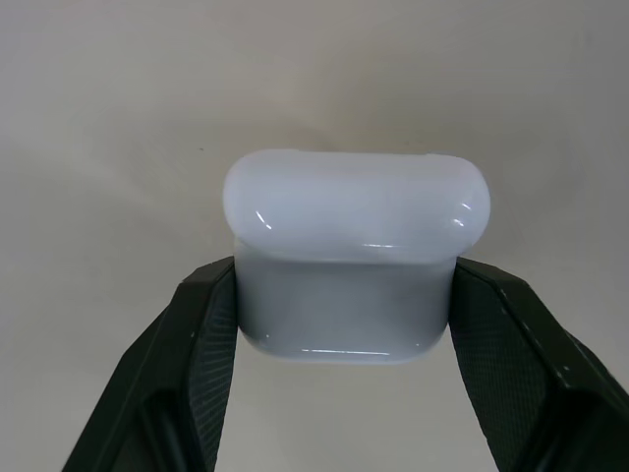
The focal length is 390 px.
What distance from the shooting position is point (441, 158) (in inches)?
3.05

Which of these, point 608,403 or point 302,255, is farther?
point 302,255

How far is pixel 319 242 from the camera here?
0.075 meters

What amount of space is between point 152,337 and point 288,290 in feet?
0.096

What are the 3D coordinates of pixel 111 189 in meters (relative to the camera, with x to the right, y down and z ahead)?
(-0.060, -0.014, 0.116)

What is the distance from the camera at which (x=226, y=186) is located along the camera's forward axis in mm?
77

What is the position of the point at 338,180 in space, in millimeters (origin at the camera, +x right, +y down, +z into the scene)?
(5, -10, 73)

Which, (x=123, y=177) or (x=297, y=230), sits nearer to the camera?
(x=297, y=230)

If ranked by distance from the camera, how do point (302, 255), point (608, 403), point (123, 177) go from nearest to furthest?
point (608, 403), point (302, 255), point (123, 177)

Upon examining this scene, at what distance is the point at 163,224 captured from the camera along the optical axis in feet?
0.381

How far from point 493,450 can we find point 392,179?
5.4 centimetres

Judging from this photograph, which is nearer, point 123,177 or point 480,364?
point 480,364

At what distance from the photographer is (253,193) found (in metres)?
0.073

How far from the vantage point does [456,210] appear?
7.2 centimetres

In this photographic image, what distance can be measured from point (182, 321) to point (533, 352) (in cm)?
5.8

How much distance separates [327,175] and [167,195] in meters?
0.061

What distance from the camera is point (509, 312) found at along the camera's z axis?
0.068 m

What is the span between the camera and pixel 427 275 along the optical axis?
3.30 inches

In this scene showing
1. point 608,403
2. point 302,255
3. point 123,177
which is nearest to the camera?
point 608,403

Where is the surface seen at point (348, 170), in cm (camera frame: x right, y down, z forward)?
(0.7, -1.2, 7.5)

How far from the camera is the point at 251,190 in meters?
0.074
